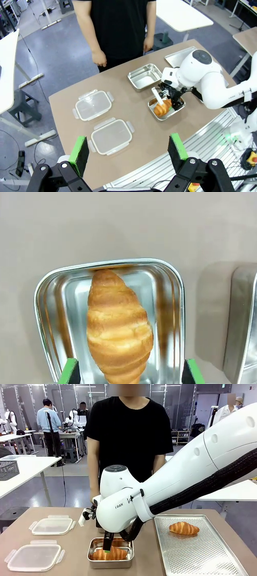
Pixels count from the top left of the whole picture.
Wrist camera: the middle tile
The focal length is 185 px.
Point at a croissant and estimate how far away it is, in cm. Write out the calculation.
Pixel: (119, 337)
Endpoints: (87, 332), (152, 332)
Size in pixels = 152 - 87 = 65 px
Real size ≈ 6.4 cm
Depth = focal length * real size / size in pixels = 185 * 6.4 / 65 = 18.2 cm
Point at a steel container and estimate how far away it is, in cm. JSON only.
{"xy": [178, 317], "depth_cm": 16.7}
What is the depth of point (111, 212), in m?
0.179
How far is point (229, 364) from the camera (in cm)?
22.6
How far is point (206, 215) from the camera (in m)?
0.190
